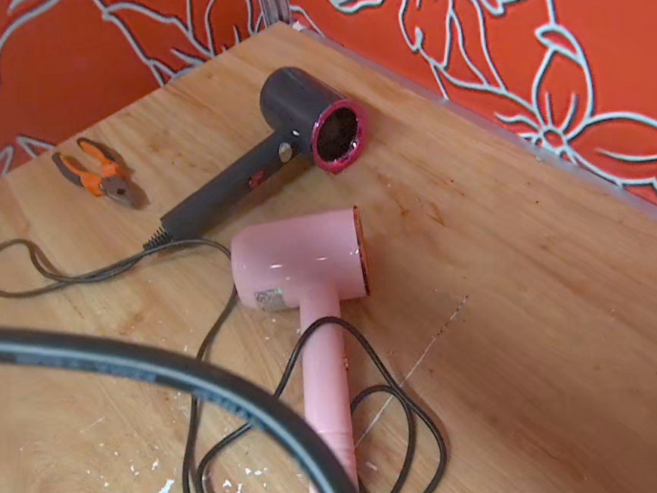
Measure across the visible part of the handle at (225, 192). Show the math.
True size ≈ 16.1 cm
Edge pixels: (169, 235), (295, 139)
Size in pixels = √((295 − 169)² + (235 − 139)²) = 158 px
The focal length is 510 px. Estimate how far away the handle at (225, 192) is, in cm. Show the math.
Depth = focal length × true size ÷ size in pixels = 510 × 16.1 ÷ 158 = 52.0 cm
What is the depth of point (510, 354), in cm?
42.7
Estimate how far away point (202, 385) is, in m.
0.082
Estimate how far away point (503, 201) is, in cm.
52.7
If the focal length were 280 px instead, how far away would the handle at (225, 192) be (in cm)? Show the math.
Depth = focal length × true size ÷ size in pixels = 280 × 16.1 ÷ 158 = 28.5 cm
